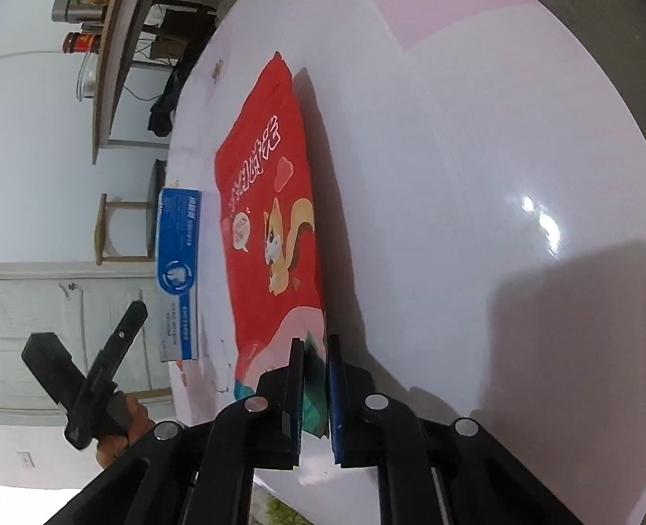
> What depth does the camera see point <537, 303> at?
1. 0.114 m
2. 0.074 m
2. 0.074 m
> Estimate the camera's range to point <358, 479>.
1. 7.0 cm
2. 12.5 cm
2. 12.5 cm
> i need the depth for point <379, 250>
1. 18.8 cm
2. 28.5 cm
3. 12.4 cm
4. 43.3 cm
3. 12.4 cm
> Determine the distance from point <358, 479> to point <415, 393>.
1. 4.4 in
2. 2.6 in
2. 2.6 in
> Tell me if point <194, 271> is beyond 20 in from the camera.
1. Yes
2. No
2. No
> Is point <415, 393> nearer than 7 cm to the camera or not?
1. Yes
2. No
2. No
